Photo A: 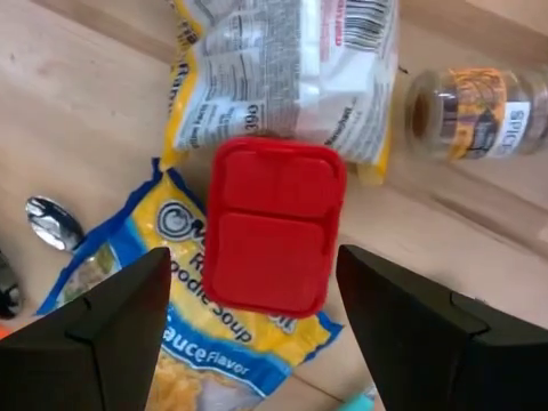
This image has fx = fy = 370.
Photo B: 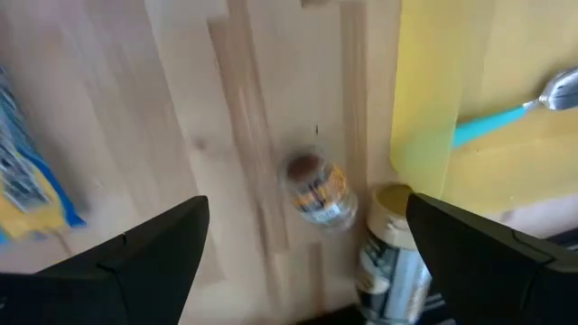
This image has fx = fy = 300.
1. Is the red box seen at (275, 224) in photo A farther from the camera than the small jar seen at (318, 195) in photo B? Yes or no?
no
